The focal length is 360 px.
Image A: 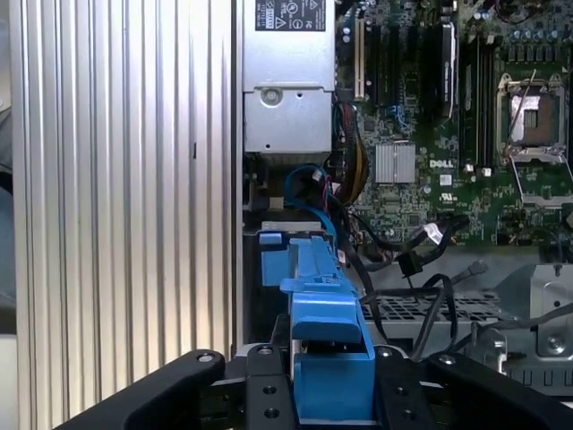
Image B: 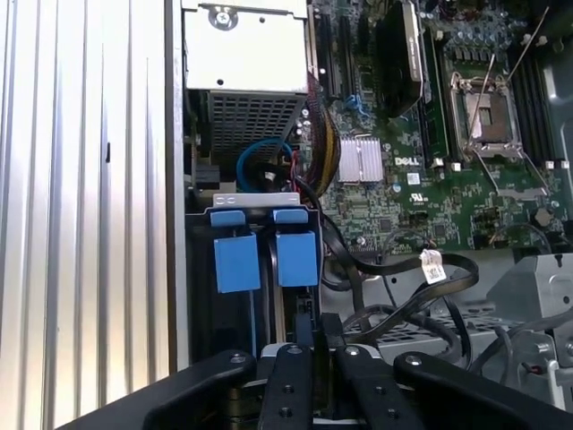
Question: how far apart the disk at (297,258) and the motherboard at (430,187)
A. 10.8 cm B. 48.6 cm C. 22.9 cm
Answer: C. 22.9 cm

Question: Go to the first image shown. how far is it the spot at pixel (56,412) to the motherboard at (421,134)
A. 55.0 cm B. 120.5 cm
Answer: A. 55.0 cm

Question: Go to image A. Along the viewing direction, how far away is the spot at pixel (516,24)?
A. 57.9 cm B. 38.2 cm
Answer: B. 38.2 cm

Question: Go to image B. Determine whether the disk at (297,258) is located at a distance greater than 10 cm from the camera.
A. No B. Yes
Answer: B. Yes

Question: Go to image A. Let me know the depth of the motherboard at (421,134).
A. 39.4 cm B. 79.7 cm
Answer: A. 39.4 cm

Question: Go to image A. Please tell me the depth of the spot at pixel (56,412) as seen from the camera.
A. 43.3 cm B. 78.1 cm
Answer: A. 43.3 cm

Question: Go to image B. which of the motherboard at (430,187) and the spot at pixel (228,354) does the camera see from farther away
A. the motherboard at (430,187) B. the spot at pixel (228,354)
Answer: A. the motherboard at (430,187)

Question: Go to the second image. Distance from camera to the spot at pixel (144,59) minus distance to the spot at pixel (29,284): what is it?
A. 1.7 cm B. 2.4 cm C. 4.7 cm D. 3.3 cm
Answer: C. 4.7 cm

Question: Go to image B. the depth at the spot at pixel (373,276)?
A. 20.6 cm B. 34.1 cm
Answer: B. 34.1 cm

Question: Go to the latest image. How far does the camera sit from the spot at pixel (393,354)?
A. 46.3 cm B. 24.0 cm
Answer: B. 24.0 cm

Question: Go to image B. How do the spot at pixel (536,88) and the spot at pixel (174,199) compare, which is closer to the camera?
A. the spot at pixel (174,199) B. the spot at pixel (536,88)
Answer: A. the spot at pixel (174,199)

